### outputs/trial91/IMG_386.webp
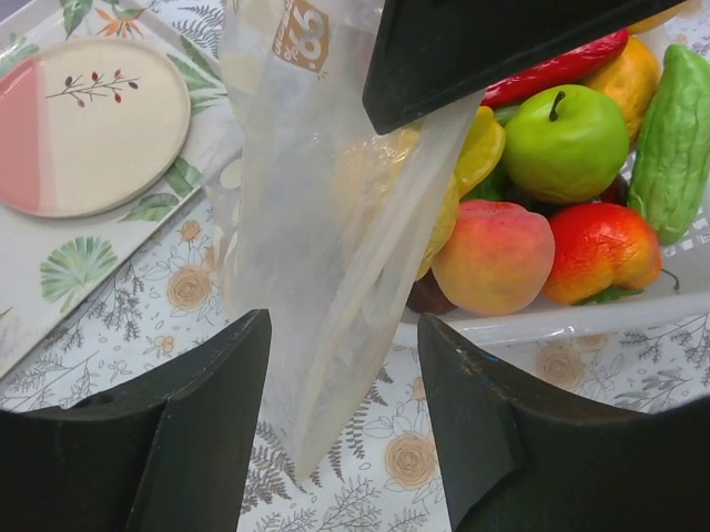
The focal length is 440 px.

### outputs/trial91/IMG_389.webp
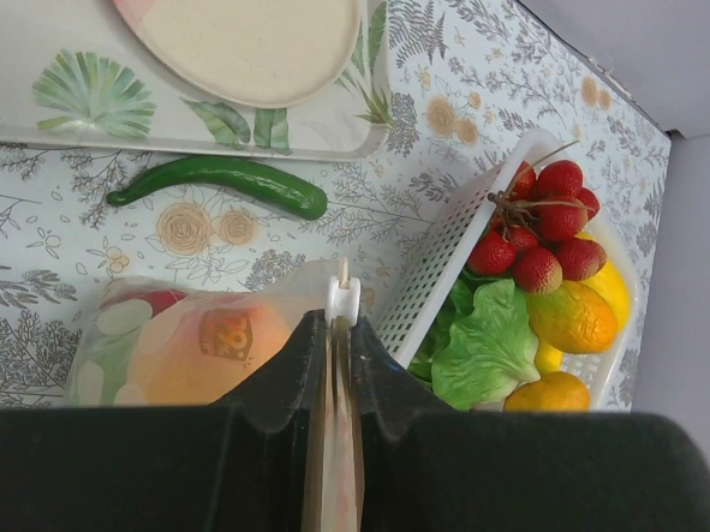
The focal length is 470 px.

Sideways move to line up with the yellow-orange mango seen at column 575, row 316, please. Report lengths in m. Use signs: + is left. -0.205
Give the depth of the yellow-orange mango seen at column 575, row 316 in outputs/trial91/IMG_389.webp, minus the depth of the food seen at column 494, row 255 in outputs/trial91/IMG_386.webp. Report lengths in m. 0.160
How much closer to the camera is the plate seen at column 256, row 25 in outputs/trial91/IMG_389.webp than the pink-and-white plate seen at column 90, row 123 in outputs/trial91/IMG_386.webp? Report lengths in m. 0.066
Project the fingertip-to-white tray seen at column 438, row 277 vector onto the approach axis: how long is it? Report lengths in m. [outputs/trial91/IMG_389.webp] 0.151
